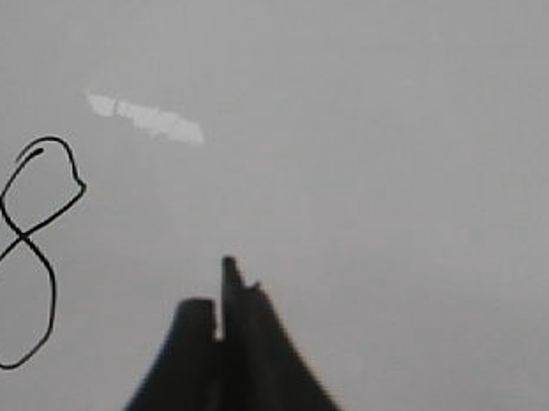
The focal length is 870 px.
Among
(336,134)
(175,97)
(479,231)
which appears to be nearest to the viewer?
(479,231)

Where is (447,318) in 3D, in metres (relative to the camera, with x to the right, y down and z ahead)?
(0.072, 0.047, 0.379)

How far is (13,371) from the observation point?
45.9cm

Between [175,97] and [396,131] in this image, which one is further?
[175,97]

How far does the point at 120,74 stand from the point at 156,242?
0.093m

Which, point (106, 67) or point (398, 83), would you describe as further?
point (106, 67)

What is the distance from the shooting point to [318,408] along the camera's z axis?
87mm

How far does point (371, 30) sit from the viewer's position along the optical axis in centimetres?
40.7

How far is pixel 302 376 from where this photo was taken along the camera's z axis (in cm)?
9.4

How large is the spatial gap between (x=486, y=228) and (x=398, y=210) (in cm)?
3.8

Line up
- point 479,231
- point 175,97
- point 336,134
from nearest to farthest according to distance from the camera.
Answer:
point 479,231, point 336,134, point 175,97

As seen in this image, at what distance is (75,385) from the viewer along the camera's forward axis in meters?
0.444

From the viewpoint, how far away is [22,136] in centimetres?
47.4

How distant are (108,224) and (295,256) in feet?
0.342

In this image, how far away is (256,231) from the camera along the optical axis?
417 mm

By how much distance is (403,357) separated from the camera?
38.4 centimetres

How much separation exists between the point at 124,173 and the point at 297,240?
0.102 meters

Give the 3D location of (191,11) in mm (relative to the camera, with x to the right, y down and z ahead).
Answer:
(-43, -101, 444)

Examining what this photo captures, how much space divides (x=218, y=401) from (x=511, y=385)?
0.983ft

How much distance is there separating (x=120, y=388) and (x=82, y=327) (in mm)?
38

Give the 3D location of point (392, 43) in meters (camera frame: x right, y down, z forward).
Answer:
(0.055, -0.075, 0.403)

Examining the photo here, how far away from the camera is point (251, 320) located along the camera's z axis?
10.6 cm

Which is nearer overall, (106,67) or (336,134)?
(336,134)
